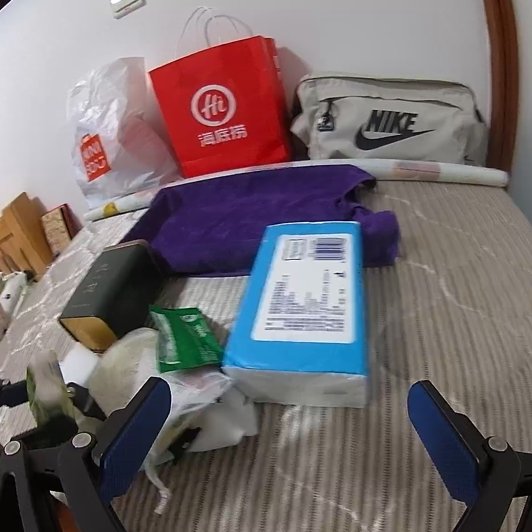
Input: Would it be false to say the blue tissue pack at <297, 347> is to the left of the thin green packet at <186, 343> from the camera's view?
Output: yes
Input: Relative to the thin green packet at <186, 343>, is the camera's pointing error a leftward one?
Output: no
